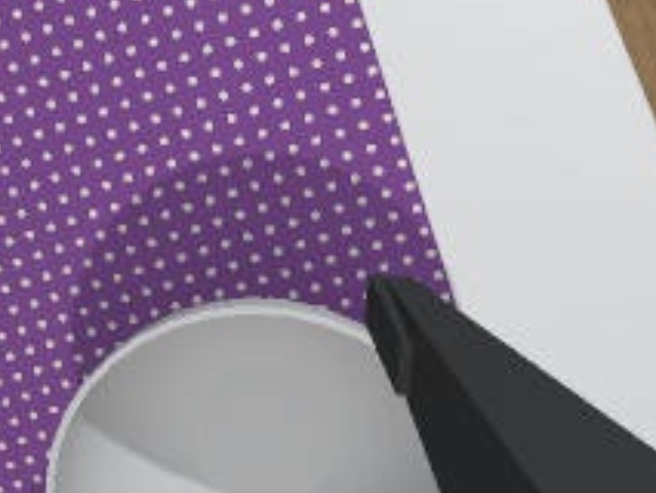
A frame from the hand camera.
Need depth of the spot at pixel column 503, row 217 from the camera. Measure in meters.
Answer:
~0.379 m
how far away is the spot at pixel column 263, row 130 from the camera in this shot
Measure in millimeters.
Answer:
~363 mm
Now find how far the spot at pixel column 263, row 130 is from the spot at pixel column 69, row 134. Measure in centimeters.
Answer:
~8.2 cm
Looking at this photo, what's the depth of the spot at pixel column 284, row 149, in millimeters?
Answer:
~366 mm
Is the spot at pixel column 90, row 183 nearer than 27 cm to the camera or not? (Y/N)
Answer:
N
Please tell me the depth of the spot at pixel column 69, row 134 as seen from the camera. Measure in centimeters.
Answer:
~36.0 cm
